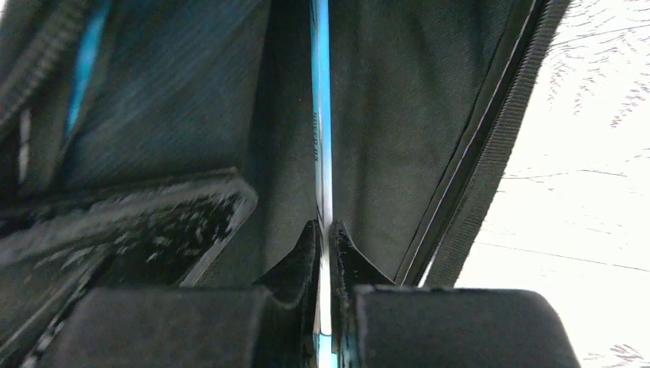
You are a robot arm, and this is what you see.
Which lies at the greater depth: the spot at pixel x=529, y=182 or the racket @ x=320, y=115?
spot at pixel x=529, y=182

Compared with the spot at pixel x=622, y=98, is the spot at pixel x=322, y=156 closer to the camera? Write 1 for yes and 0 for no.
1

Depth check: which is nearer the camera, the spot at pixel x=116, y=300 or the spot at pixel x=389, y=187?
spot at pixel x=116, y=300

